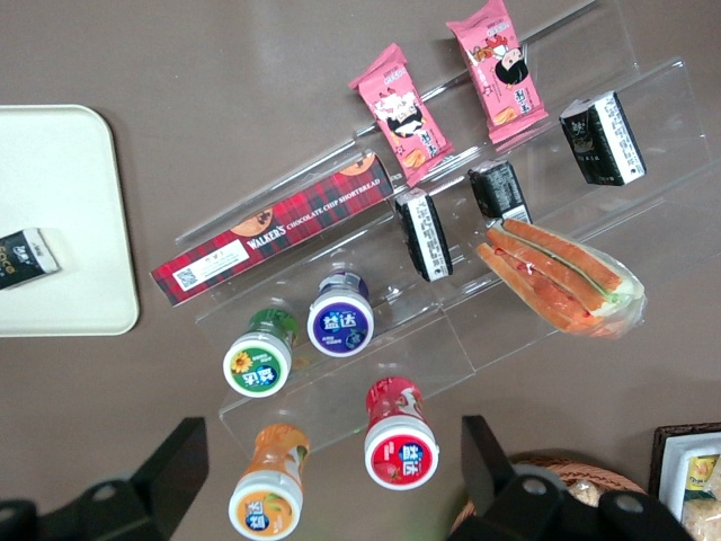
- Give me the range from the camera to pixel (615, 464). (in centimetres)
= 59.4
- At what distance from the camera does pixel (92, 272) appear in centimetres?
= 51.6
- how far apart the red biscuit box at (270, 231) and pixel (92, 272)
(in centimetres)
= 27.1
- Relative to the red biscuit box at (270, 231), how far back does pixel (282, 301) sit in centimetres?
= 8.9
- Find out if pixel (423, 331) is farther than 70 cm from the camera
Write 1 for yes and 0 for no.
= 0
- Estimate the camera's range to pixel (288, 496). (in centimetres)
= 32.6
